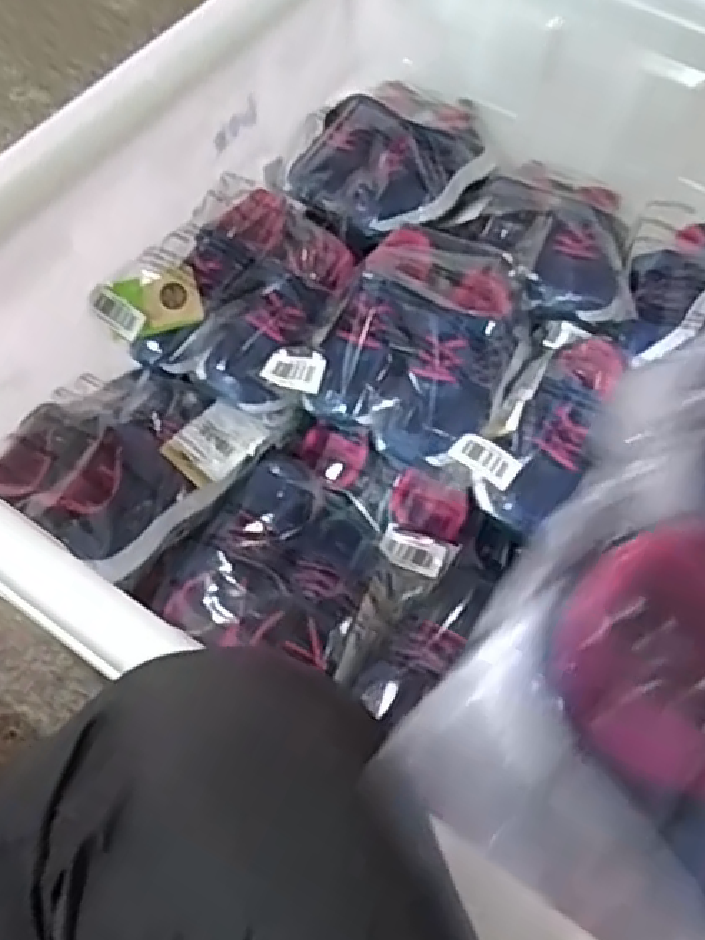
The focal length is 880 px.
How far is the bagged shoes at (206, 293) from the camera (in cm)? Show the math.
Edges: (90, 296), (284, 400)
Physical size ≈ 18.9 cm
Apparent size = sqrt((284 - 90)^2 + (400 - 296)^2) = 220 px
Depth = focal length * physical size / apparent size = 880 * 18.9 / 220 = 75.6 cm
